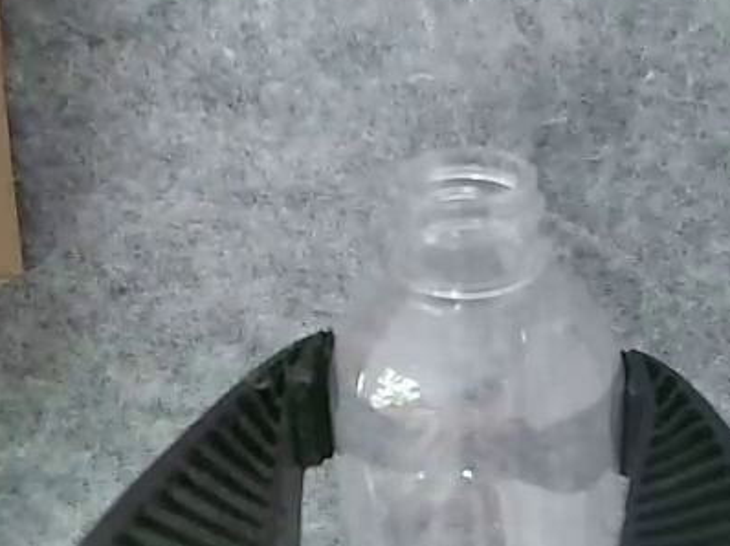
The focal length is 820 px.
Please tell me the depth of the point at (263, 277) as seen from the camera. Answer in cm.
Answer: 20.2 cm.
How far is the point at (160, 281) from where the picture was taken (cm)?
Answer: 20.4 cm.
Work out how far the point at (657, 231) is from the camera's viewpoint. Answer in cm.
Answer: 19.4 cm.
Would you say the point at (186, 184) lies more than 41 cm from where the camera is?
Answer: No.
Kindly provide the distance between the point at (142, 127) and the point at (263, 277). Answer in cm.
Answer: 4.6 cm.
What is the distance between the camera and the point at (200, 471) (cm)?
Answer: 10.2 cm.
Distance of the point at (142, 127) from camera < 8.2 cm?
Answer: No.
